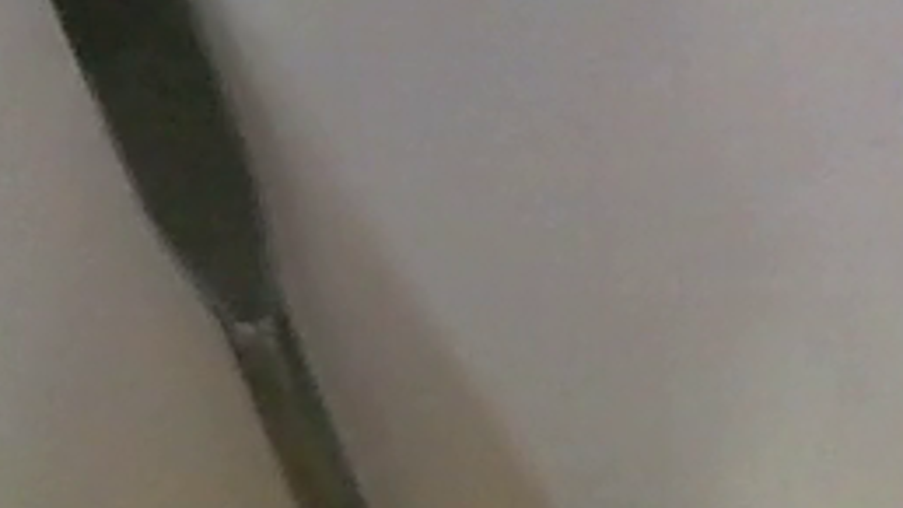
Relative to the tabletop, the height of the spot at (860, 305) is 0.0cm.
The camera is 7.9cm above the tabletop.
